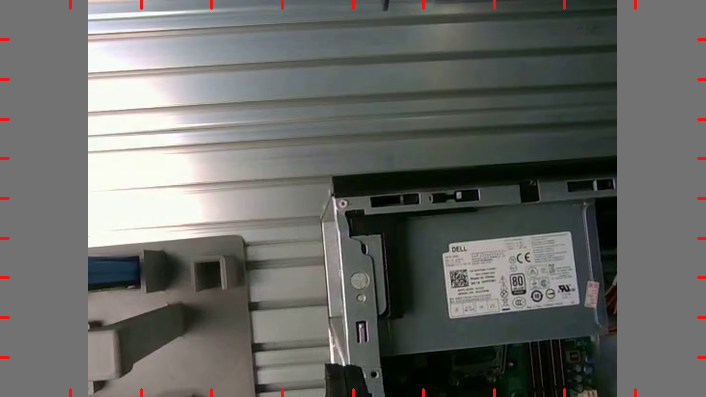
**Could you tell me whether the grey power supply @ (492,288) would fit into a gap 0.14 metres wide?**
Yep.

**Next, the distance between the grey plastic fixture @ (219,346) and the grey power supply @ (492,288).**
0.254 metres.

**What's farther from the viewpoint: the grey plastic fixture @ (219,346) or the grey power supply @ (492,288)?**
The grey plastic fixture.

